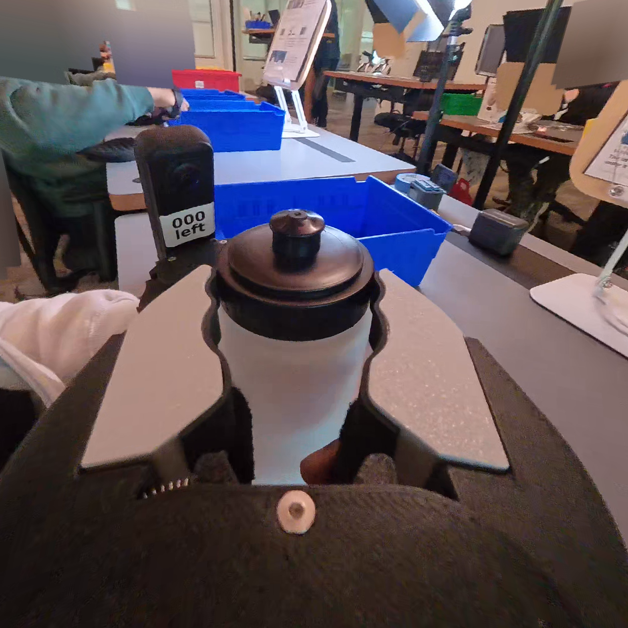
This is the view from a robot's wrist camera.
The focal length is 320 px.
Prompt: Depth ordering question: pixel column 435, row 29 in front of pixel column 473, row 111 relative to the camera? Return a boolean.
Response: true

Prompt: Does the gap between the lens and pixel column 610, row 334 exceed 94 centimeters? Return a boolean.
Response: false

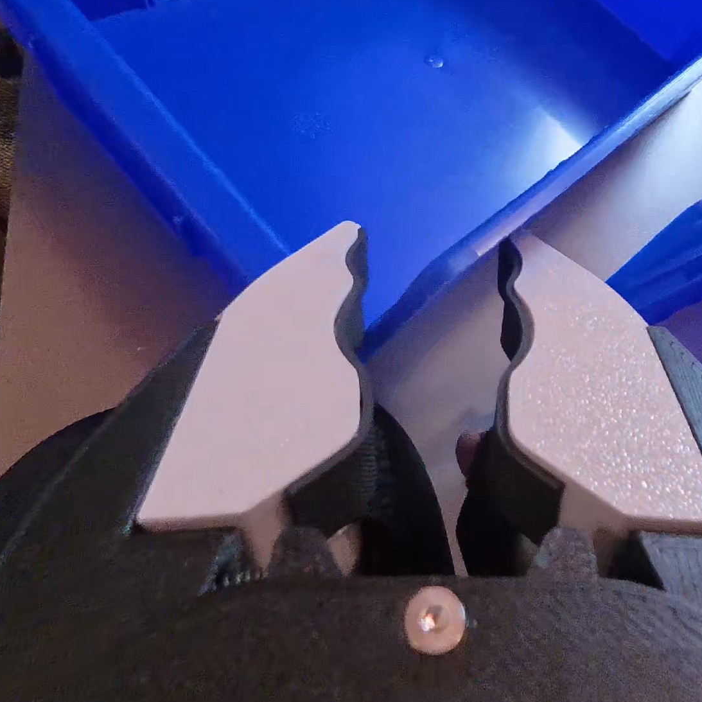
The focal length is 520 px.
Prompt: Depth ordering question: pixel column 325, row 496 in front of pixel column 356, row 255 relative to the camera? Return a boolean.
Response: true

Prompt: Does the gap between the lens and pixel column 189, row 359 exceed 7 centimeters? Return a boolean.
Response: true

